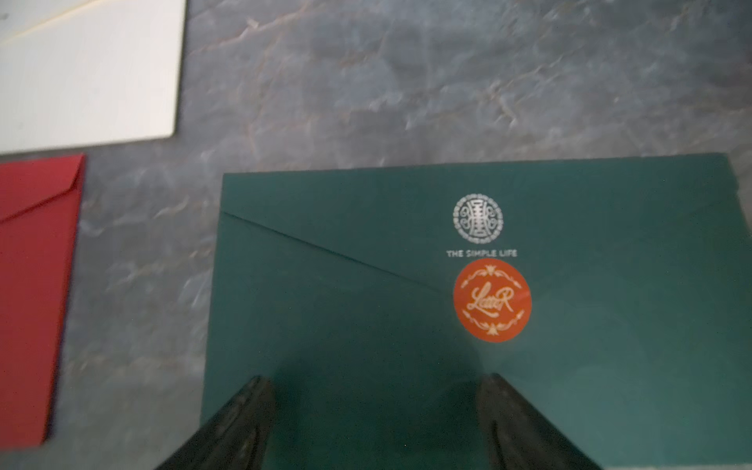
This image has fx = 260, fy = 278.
Camera's view: is leftward or rightward the way to push the white envelope at (81,81) so it ends up touching the dark green envelope at (326,305)?
Answer: rightward
If this photo were printed on clear film and viewed from the back, would the white envelope at (81,81) be on the right or left of the dark green envelope at (326,305)?
Answer: right
